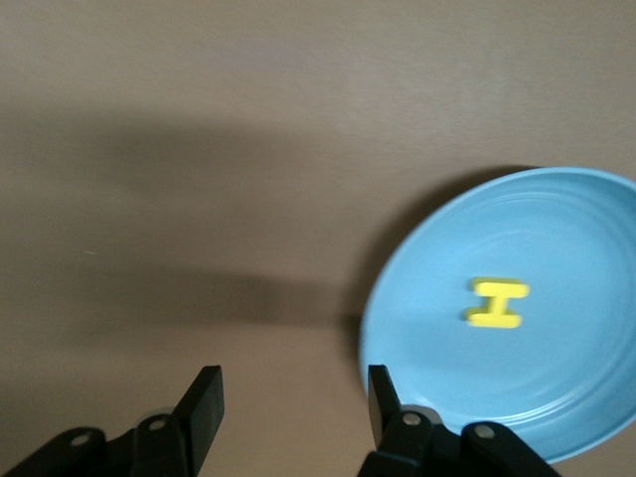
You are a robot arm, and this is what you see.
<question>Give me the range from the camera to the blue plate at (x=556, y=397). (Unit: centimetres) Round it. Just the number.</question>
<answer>25</answer>
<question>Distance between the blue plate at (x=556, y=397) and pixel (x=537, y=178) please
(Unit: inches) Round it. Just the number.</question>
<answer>6</answer>
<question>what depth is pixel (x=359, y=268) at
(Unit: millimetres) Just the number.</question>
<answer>226</answer>
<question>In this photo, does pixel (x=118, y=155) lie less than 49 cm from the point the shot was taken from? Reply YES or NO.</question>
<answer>YES</answer>
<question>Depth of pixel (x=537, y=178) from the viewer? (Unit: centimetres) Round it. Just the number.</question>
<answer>20</answer>
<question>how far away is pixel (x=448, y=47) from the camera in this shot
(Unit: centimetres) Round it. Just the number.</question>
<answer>19</answer>
